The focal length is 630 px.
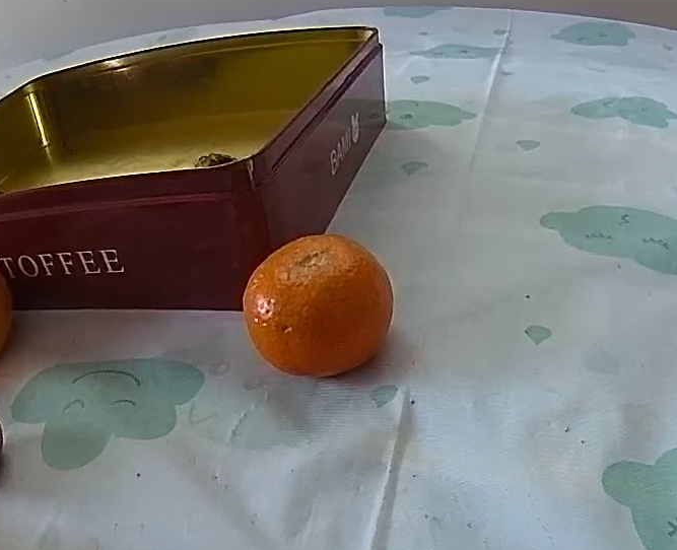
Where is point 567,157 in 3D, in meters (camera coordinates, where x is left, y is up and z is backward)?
(-0.103, 0.058, -0.275)

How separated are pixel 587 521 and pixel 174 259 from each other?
147 mm

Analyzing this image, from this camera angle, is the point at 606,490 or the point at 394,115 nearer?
the point at 606,490

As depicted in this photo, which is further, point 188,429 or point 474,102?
point 474,102

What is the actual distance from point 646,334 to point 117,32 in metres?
0.819

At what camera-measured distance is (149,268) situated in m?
0.205

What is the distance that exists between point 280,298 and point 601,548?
0.100 meters

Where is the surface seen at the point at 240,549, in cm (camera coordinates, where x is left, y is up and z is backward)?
(2.4, -6.1, -13.2)

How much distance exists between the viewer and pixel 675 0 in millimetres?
556

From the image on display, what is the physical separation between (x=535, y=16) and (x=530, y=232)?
36.4 cm

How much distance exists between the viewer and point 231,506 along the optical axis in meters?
0.143

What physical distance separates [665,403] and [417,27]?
0.425 metres

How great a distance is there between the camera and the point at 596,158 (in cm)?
27.4

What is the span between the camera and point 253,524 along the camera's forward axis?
138 millimetres

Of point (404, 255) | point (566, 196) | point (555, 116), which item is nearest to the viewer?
point (404, 255)

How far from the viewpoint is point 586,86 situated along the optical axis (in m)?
0.360

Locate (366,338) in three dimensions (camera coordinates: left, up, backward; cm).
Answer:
(-0.8, -1.7, -16.4)

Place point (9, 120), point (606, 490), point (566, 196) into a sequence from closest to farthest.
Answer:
point (606, 490)
point (566, 196)
point (9, 120)

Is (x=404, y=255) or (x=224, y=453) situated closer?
(x=224, y=453)

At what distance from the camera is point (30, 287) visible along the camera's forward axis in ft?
0.737

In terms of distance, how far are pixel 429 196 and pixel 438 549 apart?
0.158 meters

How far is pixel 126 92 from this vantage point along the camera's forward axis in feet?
1.208

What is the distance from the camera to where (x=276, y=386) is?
0.574 ft
